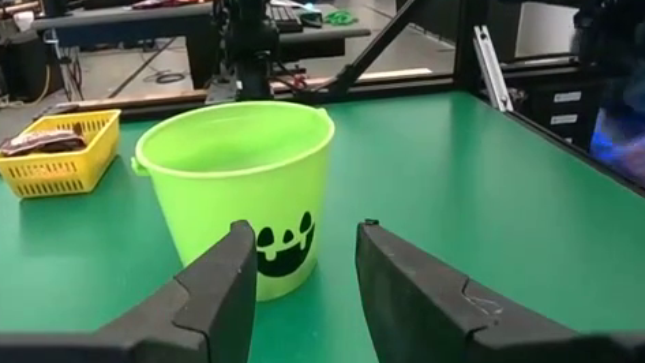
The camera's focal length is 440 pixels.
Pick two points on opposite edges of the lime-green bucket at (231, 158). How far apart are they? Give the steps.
True size ~ 11.9 cm
Edges: (154, 186), (320, 207)
Apparent size = sqrt((320 - 154)**2 + (207 - 186)**2) = 167 px
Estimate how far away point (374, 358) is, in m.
0.276
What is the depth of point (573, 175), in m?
0.458
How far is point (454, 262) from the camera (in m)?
0.351
